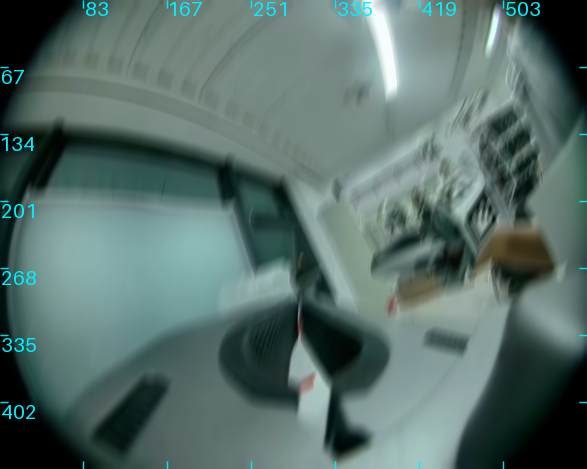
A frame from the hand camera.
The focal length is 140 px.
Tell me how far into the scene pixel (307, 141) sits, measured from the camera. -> Looks like 1.84 metres.
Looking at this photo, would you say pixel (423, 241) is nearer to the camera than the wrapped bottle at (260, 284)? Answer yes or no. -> Yes
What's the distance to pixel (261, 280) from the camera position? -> 0.41 metres.
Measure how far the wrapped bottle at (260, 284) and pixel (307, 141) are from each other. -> Estimated: 2.11 metres.
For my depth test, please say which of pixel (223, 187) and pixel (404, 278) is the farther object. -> I'd go with pixel (404, 278).
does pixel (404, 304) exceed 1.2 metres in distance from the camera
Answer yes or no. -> Yes
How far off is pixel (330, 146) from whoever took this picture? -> I'd say 2.09 metres.
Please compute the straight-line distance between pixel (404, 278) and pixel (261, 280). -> roughly 2.75 metres
